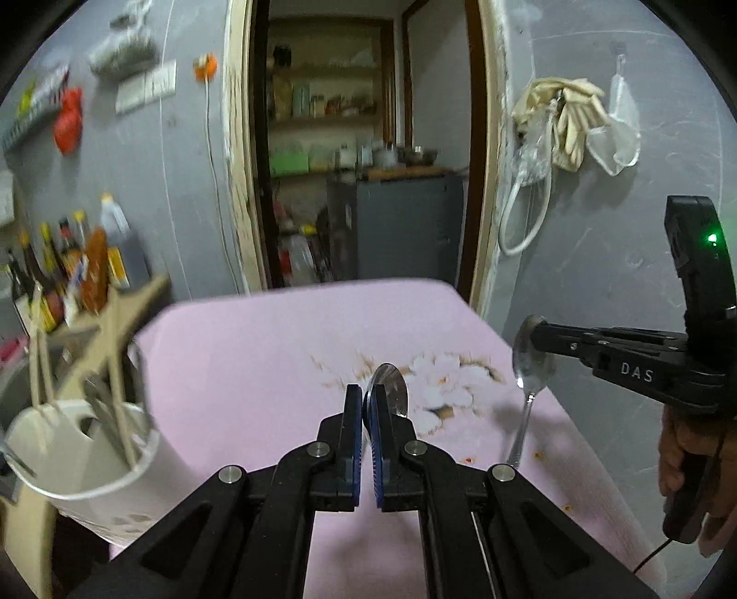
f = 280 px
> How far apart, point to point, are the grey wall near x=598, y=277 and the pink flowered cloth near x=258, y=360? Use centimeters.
My estimate is 77.3 centimetres.
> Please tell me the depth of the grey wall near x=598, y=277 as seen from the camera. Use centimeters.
The grey wall near x=598, y=277 sits about 53.4 centimetres away.
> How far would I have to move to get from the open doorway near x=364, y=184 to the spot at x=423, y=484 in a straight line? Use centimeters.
Looks like 104.7 centimetres.
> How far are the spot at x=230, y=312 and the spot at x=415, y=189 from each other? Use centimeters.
About 91.7 centimetres, straight-line.
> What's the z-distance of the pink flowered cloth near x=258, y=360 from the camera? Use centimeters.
The depth is 33.4 centimetres.
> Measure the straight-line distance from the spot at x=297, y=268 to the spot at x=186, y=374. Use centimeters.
Estimated: 135.1 centimetres.
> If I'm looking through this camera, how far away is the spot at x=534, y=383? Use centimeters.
It's 19.0 centimetres away.
